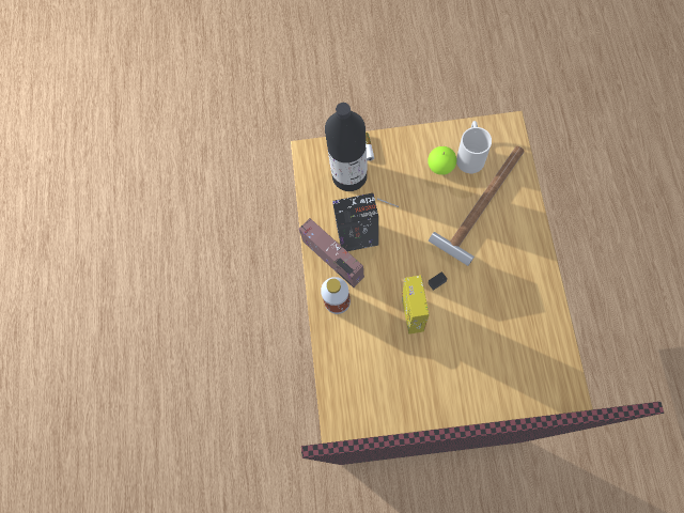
### Depth estimate for the bottle at <346, 148>, please. Give it in metres. A rough figure will do.
1.4 m

### What's the distance between the mug at <476, 144> and the box at <331, 252>? Give it in metres. A rough figure will do.
0.5 m

### What's the camera depth reading for the point at <202, 206>? Give it in metres. A rough figure will do.
2.5 m

### Which one is farther, camera-wise: the point at <579, 172> or the mug at <476, 144>?
the point at <579, 172>

### How far from the camera would you say the point at <425, 307> is? Give it in metres. A rough figure will do.
1.3 m

### Find how much deeper the point at <89, 180> is than the box at <331, 252> in this image. Give it in metres. A rough figure will do.
1.1 m

### How long would a straight line from the bottle at <346, 148> to the point at <89, 180> be? Give it in metres. A rough figure will do.
1.6 m

